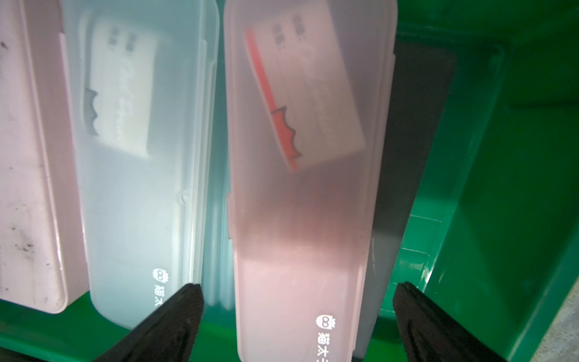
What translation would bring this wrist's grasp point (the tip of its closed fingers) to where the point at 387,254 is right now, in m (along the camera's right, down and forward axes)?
(0.062, -0.006, 0.036)

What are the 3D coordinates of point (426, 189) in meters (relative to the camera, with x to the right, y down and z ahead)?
(0.088, 0.006, 0.131)

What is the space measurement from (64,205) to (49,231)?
0.017m

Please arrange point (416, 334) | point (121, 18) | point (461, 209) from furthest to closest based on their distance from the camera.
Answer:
point (461, 209)
point (121, 18)
point (416, 334)

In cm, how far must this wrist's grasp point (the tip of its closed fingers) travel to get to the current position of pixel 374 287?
7.2

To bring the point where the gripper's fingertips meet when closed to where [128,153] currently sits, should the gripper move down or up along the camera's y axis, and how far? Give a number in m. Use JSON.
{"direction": "up", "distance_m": 0.065}

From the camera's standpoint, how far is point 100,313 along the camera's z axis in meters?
0.159

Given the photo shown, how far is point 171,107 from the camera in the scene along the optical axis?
0.114 meters

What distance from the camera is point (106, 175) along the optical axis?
0.411ft

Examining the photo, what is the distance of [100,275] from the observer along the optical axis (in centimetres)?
14.6

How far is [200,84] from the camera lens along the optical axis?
0.361 ft

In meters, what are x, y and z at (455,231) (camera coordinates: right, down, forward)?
(0.109, 0.032, 0.134)

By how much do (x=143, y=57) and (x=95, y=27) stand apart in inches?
1.07

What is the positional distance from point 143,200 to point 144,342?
87mm

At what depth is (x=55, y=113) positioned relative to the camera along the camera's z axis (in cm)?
11.6

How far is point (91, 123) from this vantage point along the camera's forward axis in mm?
118

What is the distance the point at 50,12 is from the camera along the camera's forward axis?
0.105 meters

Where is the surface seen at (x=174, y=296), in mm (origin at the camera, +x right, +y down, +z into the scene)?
(-48, 45, 84)

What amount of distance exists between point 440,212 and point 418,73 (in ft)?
0.276

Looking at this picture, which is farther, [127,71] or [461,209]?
[461,209]

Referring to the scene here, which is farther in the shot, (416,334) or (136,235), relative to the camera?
(136,235)

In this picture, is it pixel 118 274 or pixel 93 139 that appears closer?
pixel 93 139

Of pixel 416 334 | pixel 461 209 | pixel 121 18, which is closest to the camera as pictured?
pixel 416 334

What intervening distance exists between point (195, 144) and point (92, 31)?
7.3cm

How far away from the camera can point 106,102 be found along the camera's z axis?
0.114 meters

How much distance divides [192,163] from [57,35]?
92 mm

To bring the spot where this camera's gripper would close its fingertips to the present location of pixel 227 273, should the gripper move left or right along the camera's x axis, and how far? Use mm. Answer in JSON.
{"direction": "left", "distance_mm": 48}
